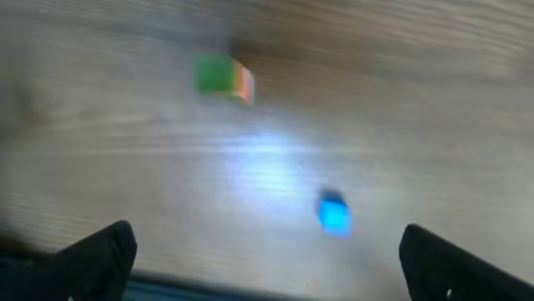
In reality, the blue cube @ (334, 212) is 3.9 cm wide.
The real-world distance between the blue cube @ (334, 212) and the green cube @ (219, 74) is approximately 19.2 cm.
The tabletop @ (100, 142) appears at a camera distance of 31.1 cm.
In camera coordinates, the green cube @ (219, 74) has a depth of 21.9 cm.
